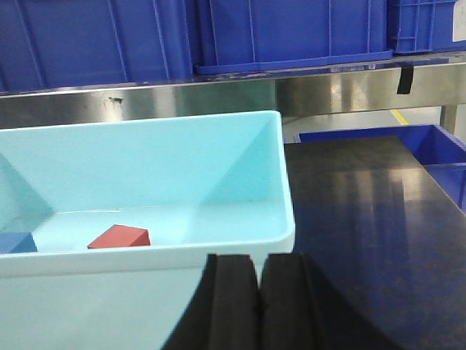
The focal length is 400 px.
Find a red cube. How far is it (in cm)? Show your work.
Location: (121, 236)
Edges: (97, 237), (149, 234)
Apparent size = sqrt((149 - 97)^2 + (237 - 234)^2) = 52 px
Physical size ≈ 4.2 cm
Depth = focal length * physical size / apparent size = 400 * 4.2 / 52 = 32.3 cm
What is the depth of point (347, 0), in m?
0.740
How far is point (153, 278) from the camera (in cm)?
21.9
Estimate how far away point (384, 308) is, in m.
0.300
